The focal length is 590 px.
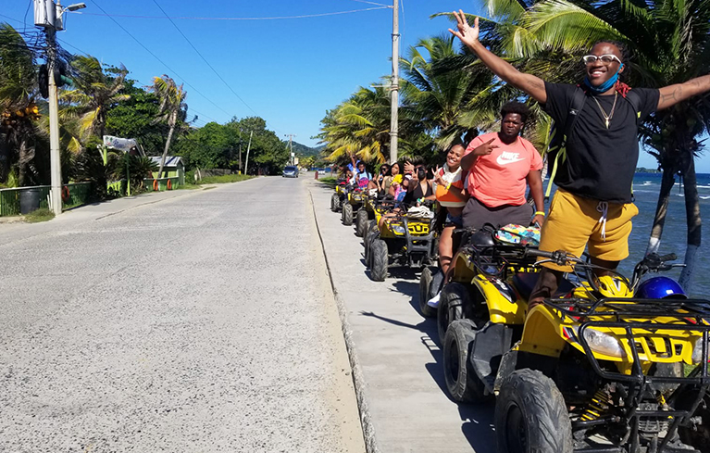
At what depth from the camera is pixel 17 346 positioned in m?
5.52

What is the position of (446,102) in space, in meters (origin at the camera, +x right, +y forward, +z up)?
(2.97, 19.11, 4.03)

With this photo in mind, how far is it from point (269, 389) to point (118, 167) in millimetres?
26928

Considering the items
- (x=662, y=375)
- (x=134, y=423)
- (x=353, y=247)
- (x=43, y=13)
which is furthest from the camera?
(x=43, y=13)

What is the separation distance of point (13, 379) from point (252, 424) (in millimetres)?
2173

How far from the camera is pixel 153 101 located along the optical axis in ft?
192

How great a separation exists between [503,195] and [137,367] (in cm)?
354

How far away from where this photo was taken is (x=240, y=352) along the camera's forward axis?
549 centimetres

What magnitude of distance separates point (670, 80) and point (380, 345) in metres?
5.22

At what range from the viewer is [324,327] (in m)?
6.38

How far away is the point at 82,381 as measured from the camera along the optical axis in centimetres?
469

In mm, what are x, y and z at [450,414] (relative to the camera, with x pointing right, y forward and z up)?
(647, 3989, -1275)

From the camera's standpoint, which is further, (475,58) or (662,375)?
(475,58)

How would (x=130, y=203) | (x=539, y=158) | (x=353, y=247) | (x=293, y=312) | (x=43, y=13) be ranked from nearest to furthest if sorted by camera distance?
(x=539, y=158) < (x=293, y=312) < (x=353, y=247) < (x=43, y=13) < (x=130, y=203)

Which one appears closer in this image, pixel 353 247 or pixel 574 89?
pixel 574 89

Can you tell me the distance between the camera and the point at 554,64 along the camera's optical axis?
405 inches

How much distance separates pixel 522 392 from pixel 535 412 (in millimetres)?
142

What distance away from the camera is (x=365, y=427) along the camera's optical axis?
385 cm

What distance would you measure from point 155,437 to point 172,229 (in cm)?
1199

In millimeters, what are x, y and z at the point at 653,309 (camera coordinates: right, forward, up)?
(1475, 2910, -411)

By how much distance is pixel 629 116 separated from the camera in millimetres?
3178

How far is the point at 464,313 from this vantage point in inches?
182
